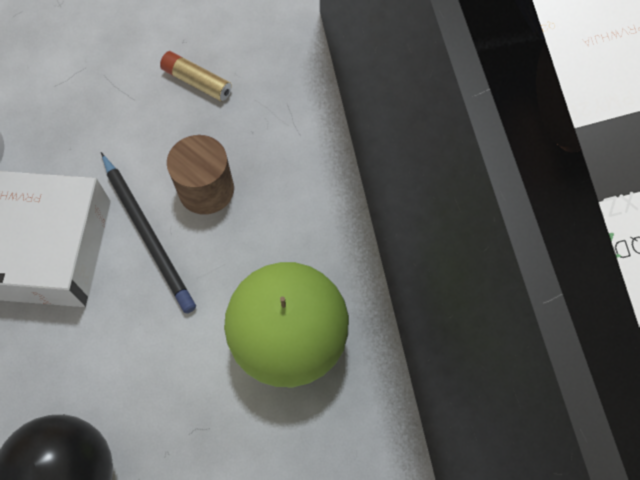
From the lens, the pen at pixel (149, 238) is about 423 millimetres away.
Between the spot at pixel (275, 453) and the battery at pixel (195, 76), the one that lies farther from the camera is the battery at pixel (195, 76).
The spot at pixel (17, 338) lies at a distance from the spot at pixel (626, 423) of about 346 millimetres.
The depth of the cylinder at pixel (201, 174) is 410 millimetres.
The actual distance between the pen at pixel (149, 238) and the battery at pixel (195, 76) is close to 118 millimetres.
